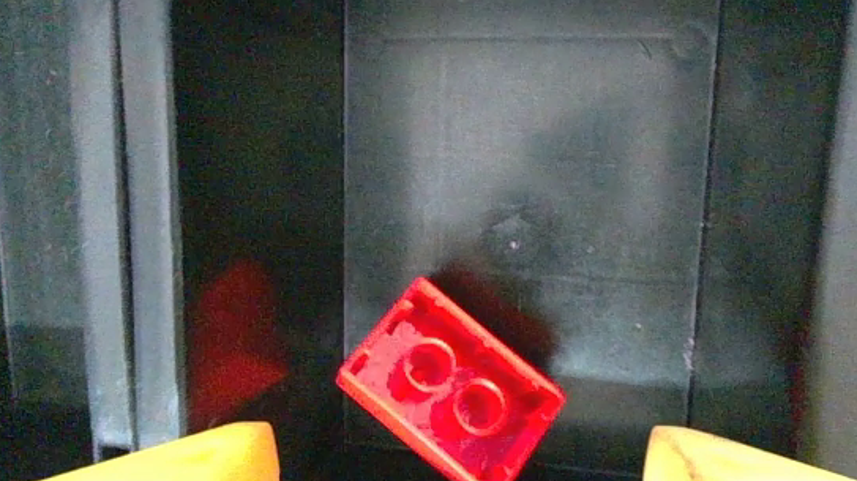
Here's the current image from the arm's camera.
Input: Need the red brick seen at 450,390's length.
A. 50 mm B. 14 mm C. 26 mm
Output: A
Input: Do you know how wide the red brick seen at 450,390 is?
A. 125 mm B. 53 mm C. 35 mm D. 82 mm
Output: C
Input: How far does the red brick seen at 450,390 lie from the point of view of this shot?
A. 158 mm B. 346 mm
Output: A
